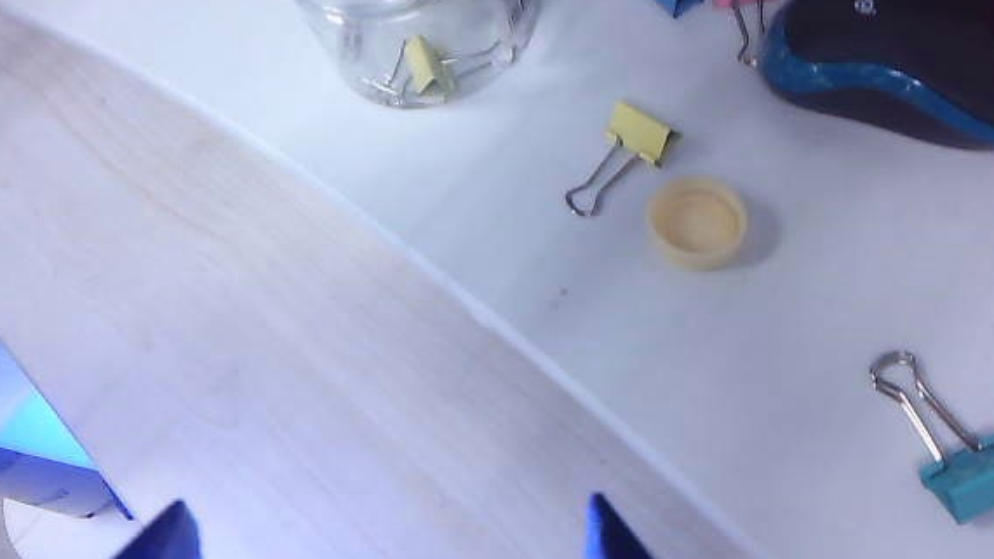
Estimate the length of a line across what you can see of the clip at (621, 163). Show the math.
True span: about 4.4 cm
Edges: (593, 215), (649, 115)
Apparent span = sqrt((649 - 593)^2 + (215 - 115)^2) = 115 px
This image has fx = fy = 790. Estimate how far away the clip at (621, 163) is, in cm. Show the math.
Distance from the camera = focal length * true span / apparent span = 790 * 4.4 / 115 = 30.2 cm
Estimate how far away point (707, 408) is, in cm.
25.6
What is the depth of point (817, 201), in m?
0.28
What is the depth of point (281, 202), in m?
0.42
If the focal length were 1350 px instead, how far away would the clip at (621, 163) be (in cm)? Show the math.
Distance from the camera = focal length * true span / apparent span = 1350 * 4.4 / 115 = 51.7 cm
